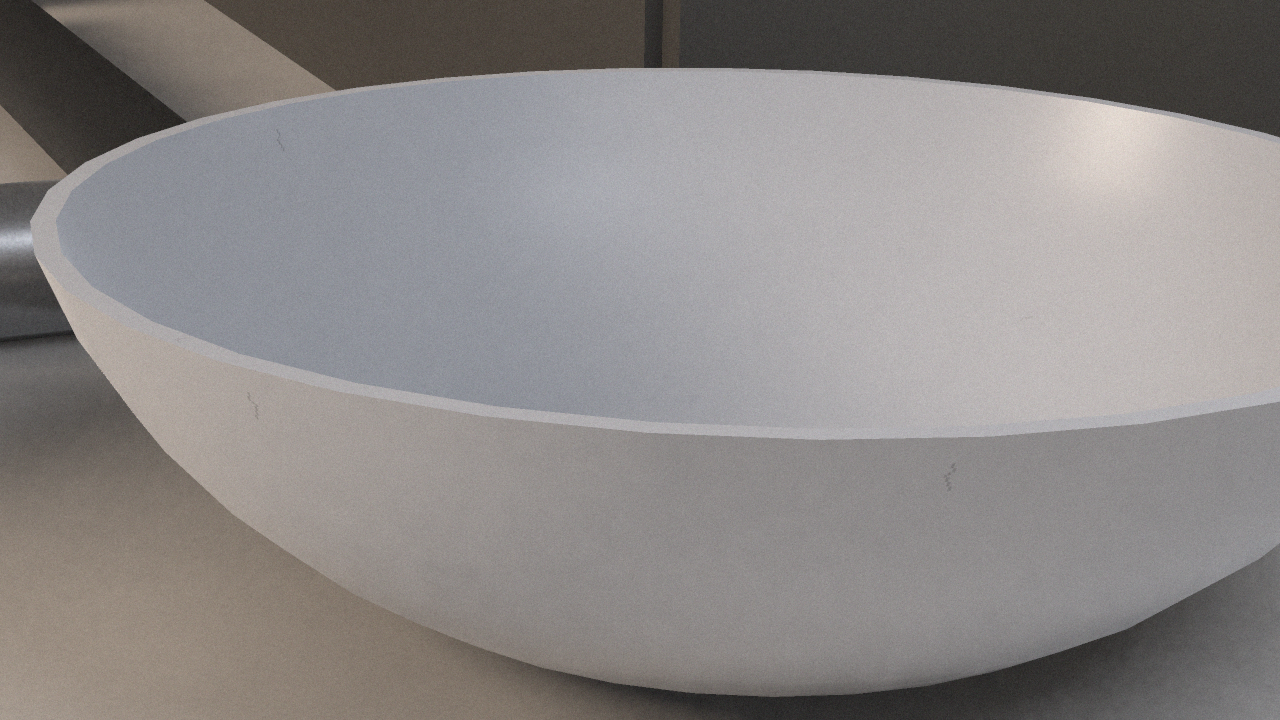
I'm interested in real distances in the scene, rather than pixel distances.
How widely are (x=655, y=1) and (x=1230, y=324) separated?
0.432ft

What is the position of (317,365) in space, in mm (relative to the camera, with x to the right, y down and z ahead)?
(-46, 1, 328)

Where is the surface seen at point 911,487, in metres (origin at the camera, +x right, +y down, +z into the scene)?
(0.025, 0.012, 0.213)

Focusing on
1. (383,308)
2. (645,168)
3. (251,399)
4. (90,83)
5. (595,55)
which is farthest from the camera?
(90,83)

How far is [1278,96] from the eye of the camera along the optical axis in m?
0.463

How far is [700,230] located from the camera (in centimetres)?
37.1

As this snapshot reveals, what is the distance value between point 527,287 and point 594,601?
0.447 feet

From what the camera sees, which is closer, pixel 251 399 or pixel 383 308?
pixel 251 399

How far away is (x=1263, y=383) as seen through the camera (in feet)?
1.023

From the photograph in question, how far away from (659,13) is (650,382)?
0.087m

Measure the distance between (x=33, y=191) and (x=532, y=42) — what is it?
0.117m

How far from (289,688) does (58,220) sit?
6.3 centimetres

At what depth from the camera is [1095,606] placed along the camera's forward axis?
239mm

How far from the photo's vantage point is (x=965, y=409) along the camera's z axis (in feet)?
1.132

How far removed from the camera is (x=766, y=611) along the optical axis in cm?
22.7

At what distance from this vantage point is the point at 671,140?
375 millimetres

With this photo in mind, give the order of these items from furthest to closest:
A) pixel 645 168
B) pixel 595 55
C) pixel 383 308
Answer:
pixel 595 55 → pixel 645 168 → pixel 383 308

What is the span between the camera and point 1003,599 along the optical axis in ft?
0.753

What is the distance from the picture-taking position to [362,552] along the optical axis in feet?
0.785

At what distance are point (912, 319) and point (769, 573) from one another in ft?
0.472

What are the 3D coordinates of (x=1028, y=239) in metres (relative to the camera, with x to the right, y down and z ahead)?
(0.061, -0.019, 0.358)

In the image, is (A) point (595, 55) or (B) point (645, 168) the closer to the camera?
(B) point (645, 168)
